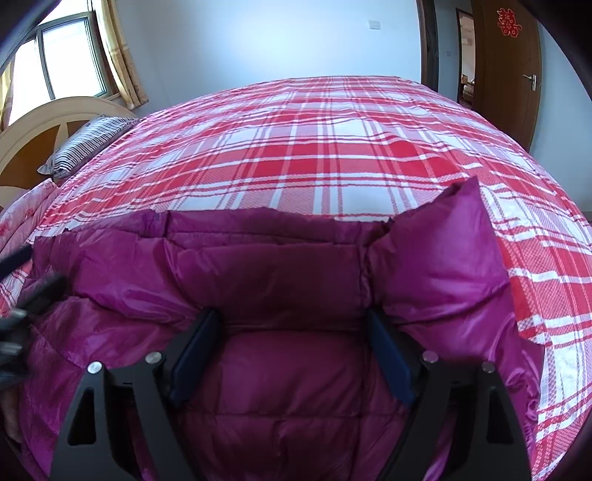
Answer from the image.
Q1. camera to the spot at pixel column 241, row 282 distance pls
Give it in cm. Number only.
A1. 10.4

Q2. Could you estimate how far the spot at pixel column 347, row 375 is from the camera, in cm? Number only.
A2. 8.6

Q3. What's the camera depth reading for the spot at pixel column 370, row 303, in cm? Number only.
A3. 10.2

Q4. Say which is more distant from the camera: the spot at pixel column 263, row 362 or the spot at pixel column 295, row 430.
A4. spot at pixel column 263, row 362

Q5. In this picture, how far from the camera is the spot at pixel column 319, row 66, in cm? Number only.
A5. 141.4

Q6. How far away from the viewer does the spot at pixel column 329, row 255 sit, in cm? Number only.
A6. 10.5

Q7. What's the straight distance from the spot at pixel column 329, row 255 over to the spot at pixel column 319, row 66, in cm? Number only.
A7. 205.7

